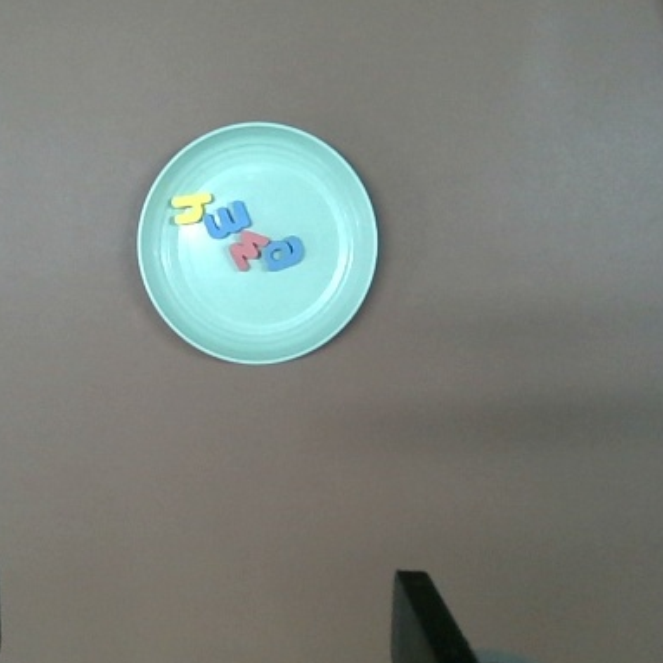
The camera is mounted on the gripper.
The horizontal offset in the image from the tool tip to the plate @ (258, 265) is 27 mm to the right.
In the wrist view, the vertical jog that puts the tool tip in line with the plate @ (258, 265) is 98 mm up.
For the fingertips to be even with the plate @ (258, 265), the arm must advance 428 mm.
